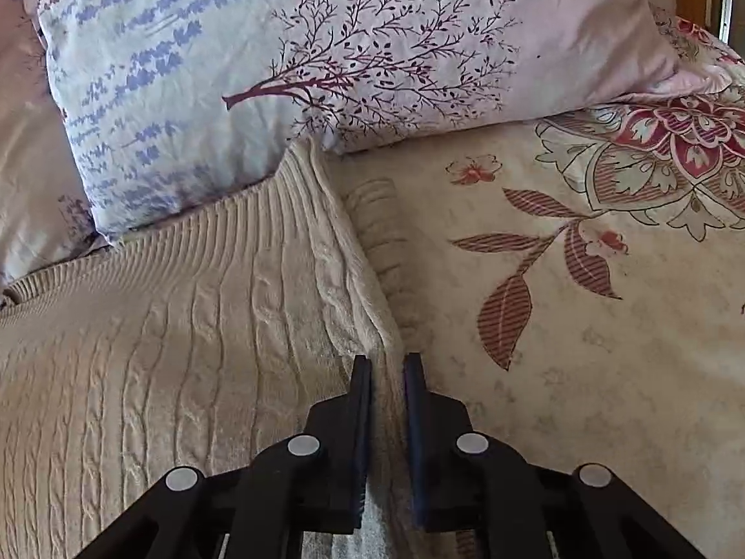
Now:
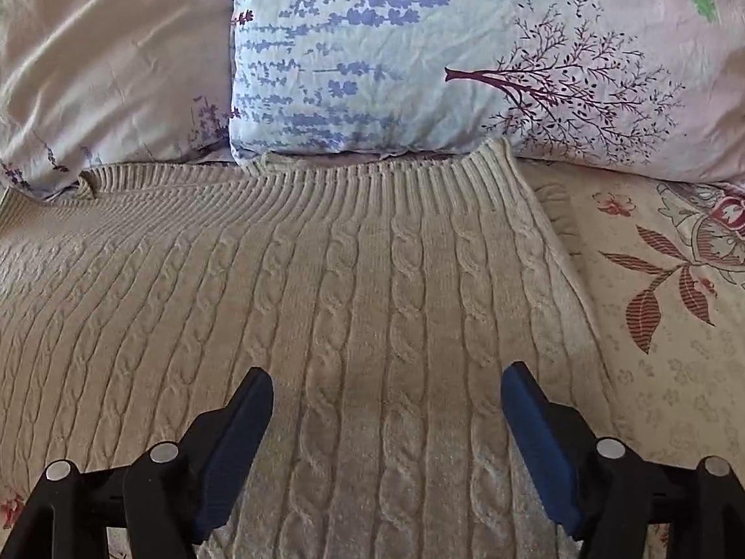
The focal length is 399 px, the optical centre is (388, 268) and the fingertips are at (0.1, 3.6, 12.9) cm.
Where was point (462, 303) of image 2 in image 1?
[258, 359]
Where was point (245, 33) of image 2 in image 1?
[67, 130]
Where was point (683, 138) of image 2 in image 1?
[537, 61]
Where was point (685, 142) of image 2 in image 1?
[542, 64]
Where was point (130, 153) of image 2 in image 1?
[30, 264]
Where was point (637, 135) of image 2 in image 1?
[471, 80]
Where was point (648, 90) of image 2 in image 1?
[462, 21]
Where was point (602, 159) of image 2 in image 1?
[441, 123]
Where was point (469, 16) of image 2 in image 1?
[223, 33]
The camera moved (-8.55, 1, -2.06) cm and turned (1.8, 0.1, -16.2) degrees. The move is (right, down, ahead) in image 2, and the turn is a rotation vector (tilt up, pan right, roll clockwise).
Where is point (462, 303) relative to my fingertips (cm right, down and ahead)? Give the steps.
Match in image 1: (258, 359)
Lens distortion: small
With the camera's turn undone = (258, 359) rotated by (-1.8, -0.1, 16.2) degrees = (234, 332)
Shift in x = 234 − 462 = -228 px
Pixels from centre = 234 − 388 = -154 px
Depth = (focal length × move right − pixels from centre × move ahead) ÷ shift = (399 × (-8.55) − (-154) × (-2.06)) ÷ (-228) = (-3411.45 − 317.24) ÷ (-228) = -3728.69 ÷ (-228) = 16.4 cm
Right of the camera = (x − centre x) × depth ÷ focal length = (462 − 388) × 16.4 ÷ 399 = 3.0 cm
Down from the camera = (y − centre y) × depth ÷ focal length = (303 − 268) × 16.4 ÷ 399 = 1.4 cm
Offset = (right, down, depth) − fingertips = (3.0, 1.4, 16.4) − (0.1, 3.6, 12.9) = (2.9, -2.2, 3.5) cm
If I closed now, would that point be between the fingertips? no
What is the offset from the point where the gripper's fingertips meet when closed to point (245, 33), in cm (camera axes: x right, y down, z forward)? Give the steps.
Match in image 1: (67, 130)
Lens distortion: too large to triangulate
Depth ≈ 20.7 cm
Right of the camera ≈ -8.9 cm
Down from the camera ≈ -14.7 cm
Offset = (right, down, depth) − fingertips = (-8.9, -14.7, 20.7) − (0.1, 3.6, 12.9) = (-9.0, -18.3, 7.8) cm
If I closed now, would that point be between the fingertips? no
